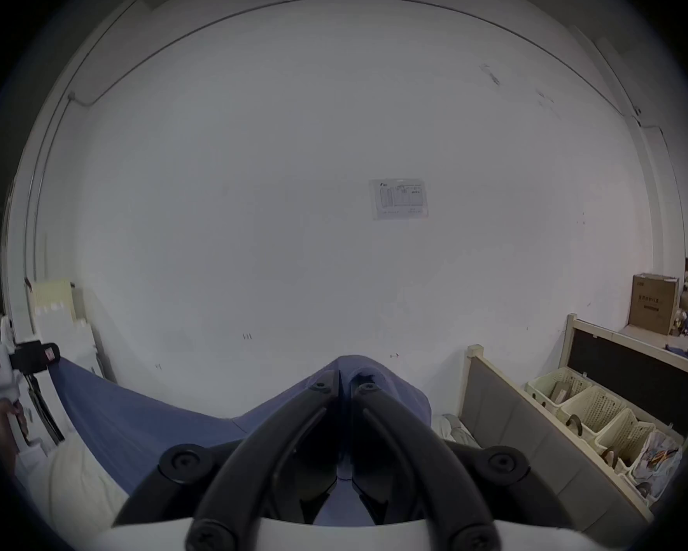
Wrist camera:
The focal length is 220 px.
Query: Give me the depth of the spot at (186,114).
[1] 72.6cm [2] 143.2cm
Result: [1]
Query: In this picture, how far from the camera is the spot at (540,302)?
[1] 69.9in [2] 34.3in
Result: [2]
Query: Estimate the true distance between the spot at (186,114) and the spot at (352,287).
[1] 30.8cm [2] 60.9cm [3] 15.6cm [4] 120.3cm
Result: [4]
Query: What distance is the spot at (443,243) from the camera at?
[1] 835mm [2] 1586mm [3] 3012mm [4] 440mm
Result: [1]
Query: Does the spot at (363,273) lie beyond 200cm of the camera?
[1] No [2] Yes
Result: [1]
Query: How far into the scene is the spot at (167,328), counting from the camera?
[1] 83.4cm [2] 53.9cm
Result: [1]
